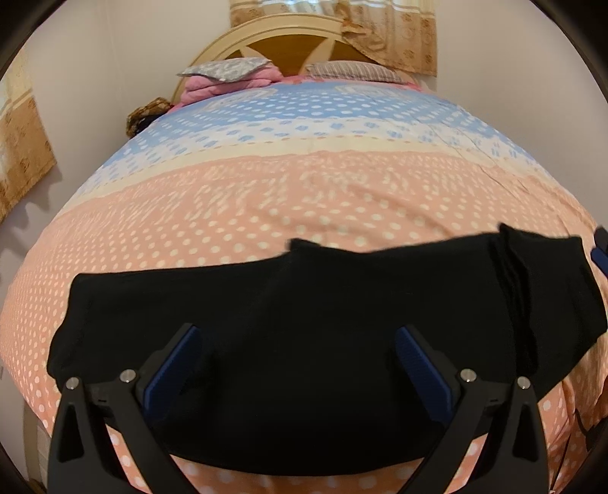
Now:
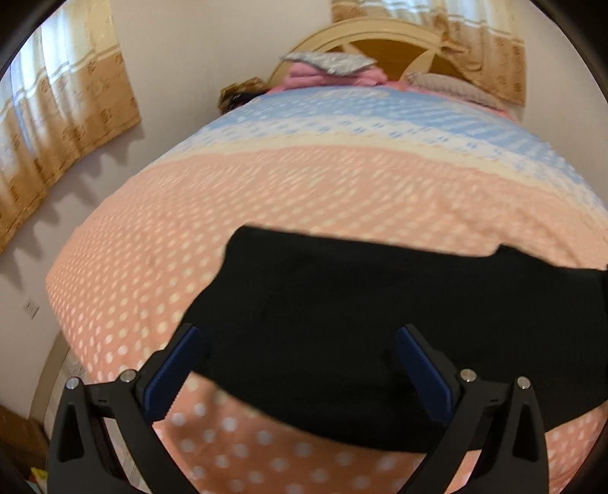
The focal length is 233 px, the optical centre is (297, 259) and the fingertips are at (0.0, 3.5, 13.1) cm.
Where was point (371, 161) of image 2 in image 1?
[204, 176]
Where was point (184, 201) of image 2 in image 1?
[66, 252]
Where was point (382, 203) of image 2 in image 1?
[191, 222]
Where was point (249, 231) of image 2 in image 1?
[78, 279]
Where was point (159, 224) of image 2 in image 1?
[51, 277]
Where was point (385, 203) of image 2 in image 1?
[193, 221]
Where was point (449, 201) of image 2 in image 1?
[260, 201]
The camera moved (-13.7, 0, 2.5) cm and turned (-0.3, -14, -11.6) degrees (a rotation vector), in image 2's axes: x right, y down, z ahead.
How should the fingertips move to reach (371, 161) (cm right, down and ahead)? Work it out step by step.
Match in image 1: (204, 176)
Lens distortion: too large to triangulate
Estimated depth ≈ 29.6 cm
Right of the camera ≈ 10.5 cm
Down from the camera ≈ -13.8 cm
From the fingertips = (right, down, depth) − fingertips = (10.5, -13.8, 29.6) − (0.0, 3.5, 13.1) = (10.5, -17.3, 16.5) cm
Between the fingers? no
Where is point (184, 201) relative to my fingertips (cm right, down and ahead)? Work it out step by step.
Match in image 1: (66, 252)
Lens distortion: too large to triangulate
Estimated depth ≈ 29.0 cm
Right of the camera ≈ -15.8 cm
Down from the camera ≈ -8.2 cm
From the fingertips = (right, down, depth) − fingertips = (-15.8, -8.2, 29.0) − (0.0, 3.5, 13.1) = (-15.8, -11.7, 15.9) cm
Between the fingers? no
